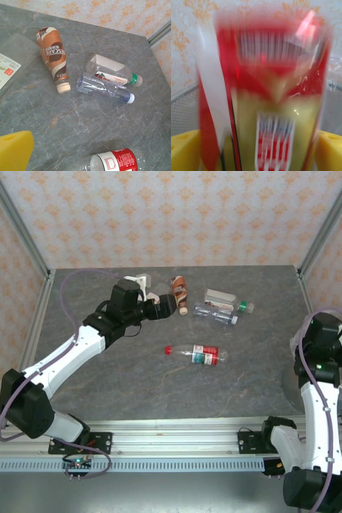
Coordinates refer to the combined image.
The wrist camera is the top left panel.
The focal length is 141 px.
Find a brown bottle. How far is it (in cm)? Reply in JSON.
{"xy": [53, 53], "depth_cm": 33.3}
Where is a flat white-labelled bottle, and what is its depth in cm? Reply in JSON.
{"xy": [4, 67], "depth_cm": 26.4}
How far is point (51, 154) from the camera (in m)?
0.290
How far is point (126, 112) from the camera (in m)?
0.449
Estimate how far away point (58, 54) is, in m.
0.337
